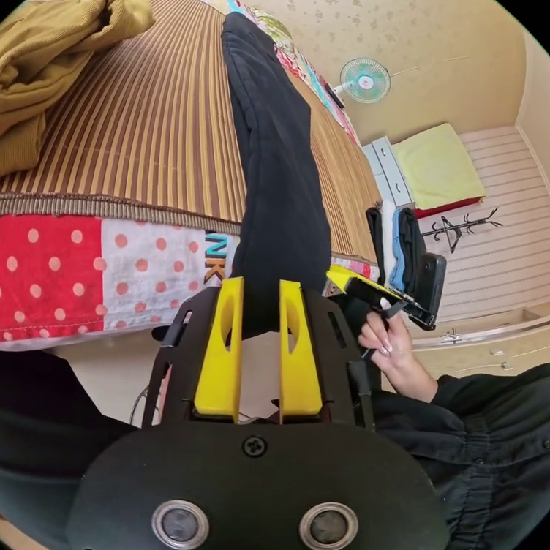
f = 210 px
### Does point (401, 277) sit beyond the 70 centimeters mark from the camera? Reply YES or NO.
YES

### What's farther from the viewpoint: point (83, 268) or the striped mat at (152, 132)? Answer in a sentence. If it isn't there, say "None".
The striped mat at (152, 132) is further.

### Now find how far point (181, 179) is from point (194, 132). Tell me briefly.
Around 11.6 centimeters, point to point.

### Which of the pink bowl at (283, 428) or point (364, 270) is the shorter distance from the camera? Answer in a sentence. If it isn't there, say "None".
None

